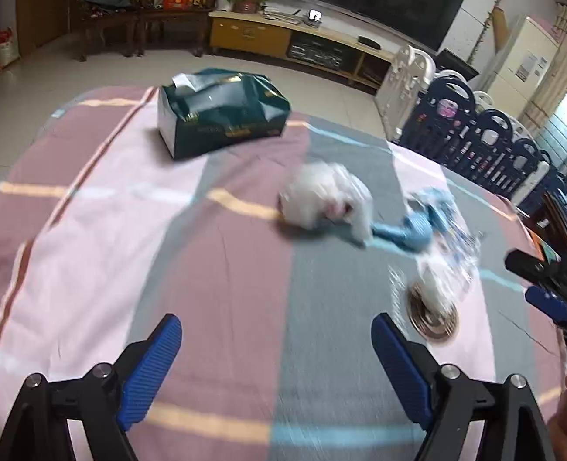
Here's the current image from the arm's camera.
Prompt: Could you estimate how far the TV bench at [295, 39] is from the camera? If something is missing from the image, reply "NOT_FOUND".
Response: 170.1 centimeters

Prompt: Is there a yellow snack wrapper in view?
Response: No

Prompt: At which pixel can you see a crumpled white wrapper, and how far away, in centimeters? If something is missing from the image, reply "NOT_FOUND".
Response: [325, 202], 24.7 centimeters

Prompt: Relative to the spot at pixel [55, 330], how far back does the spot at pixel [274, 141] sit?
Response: 20.3 centimeters

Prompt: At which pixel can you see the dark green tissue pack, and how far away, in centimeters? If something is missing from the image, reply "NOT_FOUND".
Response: [220, 110], 28.1 centimeters

